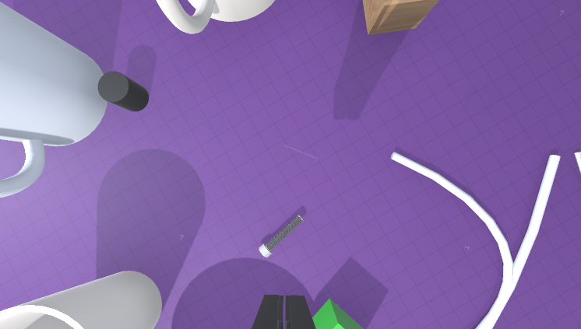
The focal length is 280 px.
For this image, determine the depth of the mug at (15, 86).

approximately 13.8 centimeters

Compared with the cap at (122, 91), is the cup at (87, 308) farther from the camera? Write 1 for yes and 0 for no.

0

Give me the range from the camera to the bolt at (279, 236).

approximately 19.6 centimeters

does the spot at pixel (382, 320) sit further than 12 centimeters away from the lens
Write 1 for yes and 0 for no.

1

Determine whether the spot at pixel (134, 304) is positioned at a distance of less than 7 centimeters from the camera. Write 1 for yes and 0 for no.

0

Based on this photo, what's the distance between the bolt at (279, 236) and the cap at (122, 91)?

approximately 14.5 centimeters

What depth does the camera see the spot at pixel (368, 169) at?

approximately 20.6 centimeters

Tell me the distance from the viewpoint to the spot at pixel (238, 267).

approximately 20.2 centimeters

